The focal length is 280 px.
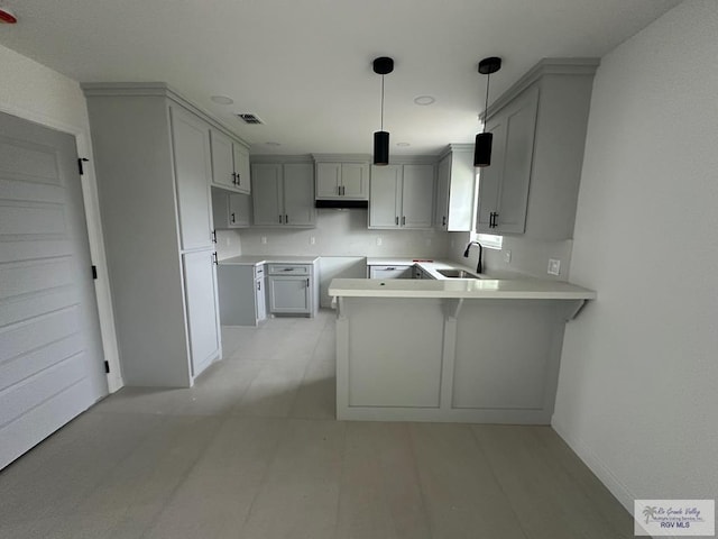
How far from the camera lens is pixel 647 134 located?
1371mm

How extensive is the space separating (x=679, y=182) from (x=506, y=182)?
3.19ft

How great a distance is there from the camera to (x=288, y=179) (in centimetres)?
432

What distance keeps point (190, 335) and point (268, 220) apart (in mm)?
2392

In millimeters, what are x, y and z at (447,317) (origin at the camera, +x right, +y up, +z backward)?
(617, -334, -1965)

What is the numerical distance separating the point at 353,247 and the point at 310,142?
5.95 feet

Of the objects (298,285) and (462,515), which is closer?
(462,515)

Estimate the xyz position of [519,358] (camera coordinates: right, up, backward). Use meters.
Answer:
(1.15, -0.64, -2.00)

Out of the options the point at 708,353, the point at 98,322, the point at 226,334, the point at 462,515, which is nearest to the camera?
the point at 708,353

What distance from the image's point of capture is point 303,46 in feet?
5.18

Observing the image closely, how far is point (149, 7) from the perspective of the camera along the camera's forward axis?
1.31 meters

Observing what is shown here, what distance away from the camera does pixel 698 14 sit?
1166 millimetres

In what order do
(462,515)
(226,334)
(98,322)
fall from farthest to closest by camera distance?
(226,334) → (98,322) → (462,515)

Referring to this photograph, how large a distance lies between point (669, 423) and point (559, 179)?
4.55 feet

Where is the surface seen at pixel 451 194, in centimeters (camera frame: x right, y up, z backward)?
(119, 96, -362)

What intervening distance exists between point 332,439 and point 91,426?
1.73 metres

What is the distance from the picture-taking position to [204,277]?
8.77 ft

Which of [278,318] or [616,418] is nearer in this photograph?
[616,418]

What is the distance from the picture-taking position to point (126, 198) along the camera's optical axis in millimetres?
2207

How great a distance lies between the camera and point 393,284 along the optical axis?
71.5 inches

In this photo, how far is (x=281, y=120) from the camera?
2764mm

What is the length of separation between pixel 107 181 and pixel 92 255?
1.93 feet

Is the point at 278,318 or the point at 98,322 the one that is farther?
the point at 278,318
